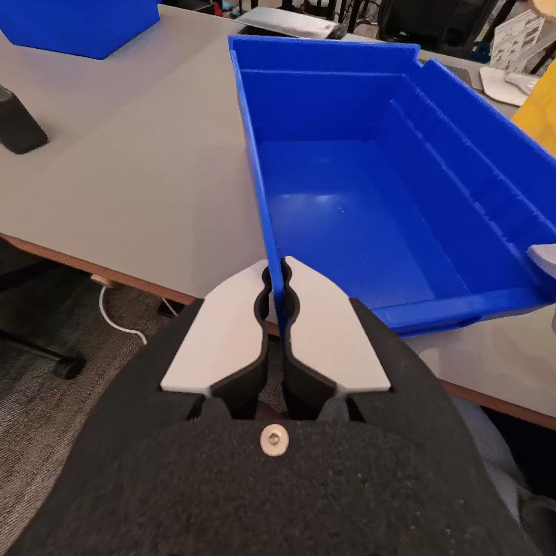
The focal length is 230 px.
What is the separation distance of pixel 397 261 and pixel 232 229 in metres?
0.171

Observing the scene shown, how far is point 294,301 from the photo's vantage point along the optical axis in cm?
9.4

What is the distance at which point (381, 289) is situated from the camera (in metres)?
0.219

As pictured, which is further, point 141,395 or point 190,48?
point 190,48

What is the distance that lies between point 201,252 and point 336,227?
0.142 m

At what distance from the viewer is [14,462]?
0.646m

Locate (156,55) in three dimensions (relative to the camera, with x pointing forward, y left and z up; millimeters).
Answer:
(437, 228, 417)

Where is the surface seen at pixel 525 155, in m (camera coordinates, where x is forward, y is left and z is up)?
(0.177, -0.187, 0.093)

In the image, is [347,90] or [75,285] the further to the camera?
[75,285]

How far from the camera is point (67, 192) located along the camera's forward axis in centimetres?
24.7

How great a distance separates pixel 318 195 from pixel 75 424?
0.946 metres

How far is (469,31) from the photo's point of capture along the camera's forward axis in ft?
3.938

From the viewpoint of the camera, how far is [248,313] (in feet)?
0.287

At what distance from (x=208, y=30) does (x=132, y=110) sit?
35.6cm

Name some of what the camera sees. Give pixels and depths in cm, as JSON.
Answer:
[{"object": "empty blue box", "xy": [376, 216], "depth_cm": 26.4}, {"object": "tabletop", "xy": [135, 180], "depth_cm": 26.3}]

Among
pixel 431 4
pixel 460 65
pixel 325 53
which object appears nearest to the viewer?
pixel 325 53

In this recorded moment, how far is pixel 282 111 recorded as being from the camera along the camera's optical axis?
287mm

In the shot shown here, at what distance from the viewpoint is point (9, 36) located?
442 mm
